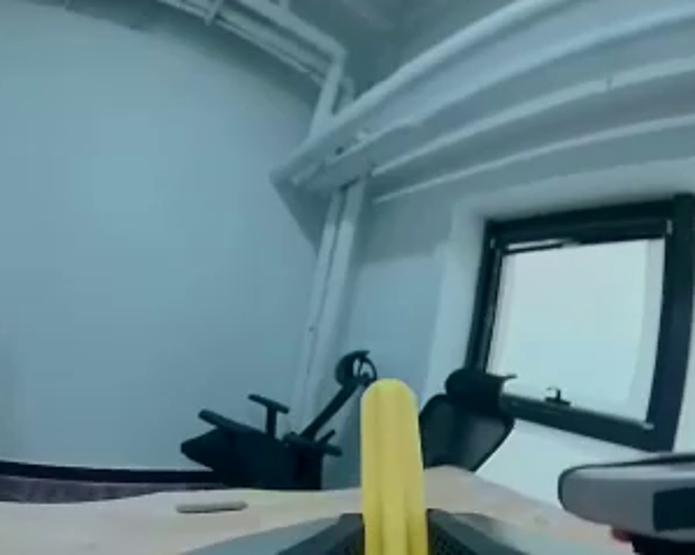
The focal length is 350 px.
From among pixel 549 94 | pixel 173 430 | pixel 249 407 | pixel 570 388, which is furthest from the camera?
pixel 249 407

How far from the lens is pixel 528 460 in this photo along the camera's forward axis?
4.015ft

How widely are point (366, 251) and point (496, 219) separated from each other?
77.0 centimetres

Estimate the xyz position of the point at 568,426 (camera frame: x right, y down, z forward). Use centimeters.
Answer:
(86.4, 56.0, 113.3)

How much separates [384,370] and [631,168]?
4.436 ft

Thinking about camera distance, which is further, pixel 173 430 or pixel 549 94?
pixel 173 430

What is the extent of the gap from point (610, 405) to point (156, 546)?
1454mm

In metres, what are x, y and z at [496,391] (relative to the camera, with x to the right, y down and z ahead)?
(0.512, 0.383, 1.096)

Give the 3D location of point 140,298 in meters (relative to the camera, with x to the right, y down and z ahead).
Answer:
(-1.106, 0.082, 1.766)

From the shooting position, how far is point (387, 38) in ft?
7.356

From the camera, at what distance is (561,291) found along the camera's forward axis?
138.4cm

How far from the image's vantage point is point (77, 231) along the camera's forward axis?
1609 mm

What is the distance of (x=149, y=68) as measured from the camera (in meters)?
1.845

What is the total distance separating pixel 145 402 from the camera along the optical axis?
1.716 metres

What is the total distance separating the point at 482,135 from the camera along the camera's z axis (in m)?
1.447

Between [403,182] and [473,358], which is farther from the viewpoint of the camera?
[403,182]

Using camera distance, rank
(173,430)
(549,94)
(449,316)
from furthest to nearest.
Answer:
1. (173,430)
2. (449,316)
3. (549,94)

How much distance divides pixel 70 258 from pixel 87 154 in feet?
1.809

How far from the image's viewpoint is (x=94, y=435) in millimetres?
1547

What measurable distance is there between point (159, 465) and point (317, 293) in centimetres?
134.8

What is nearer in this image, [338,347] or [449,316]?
[449,316]

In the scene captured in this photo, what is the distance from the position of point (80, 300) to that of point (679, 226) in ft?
8.627

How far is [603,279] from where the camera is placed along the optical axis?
1239mm
